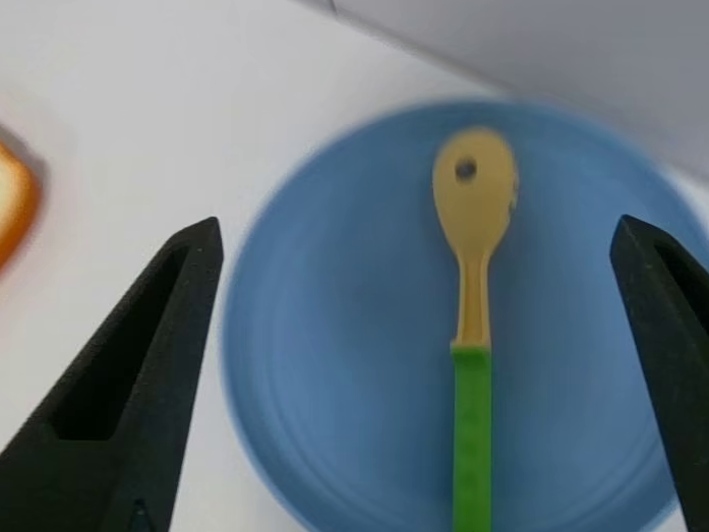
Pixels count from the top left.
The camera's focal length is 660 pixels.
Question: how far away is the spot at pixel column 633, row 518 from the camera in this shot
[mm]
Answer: 243 millimeters

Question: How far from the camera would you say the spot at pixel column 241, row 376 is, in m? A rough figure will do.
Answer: 0.29 meters

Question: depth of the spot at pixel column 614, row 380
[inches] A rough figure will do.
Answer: 11 inches

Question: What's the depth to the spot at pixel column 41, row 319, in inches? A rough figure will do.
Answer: 13 inches

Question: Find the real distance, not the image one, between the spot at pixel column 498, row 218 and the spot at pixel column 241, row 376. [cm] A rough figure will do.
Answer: 13 centimeters

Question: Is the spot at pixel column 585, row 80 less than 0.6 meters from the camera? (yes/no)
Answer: Yes

